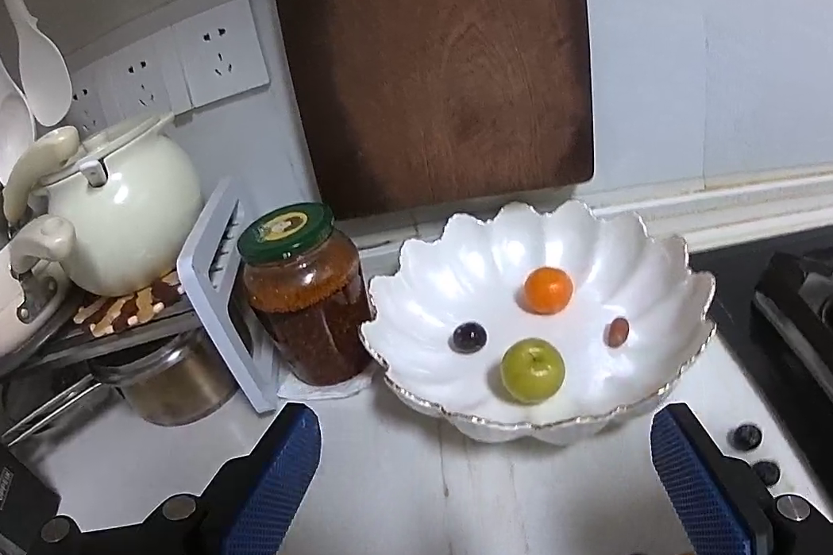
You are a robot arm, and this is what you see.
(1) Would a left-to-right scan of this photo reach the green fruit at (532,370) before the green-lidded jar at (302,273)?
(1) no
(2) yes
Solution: (1) no
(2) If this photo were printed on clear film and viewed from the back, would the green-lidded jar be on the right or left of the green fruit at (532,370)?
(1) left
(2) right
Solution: (2) right
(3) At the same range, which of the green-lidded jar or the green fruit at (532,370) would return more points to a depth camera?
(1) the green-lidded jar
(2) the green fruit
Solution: (1) the green-lidded jar
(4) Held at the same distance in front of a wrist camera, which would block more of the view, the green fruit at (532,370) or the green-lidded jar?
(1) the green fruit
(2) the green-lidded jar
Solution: (2) the green-lidded jar
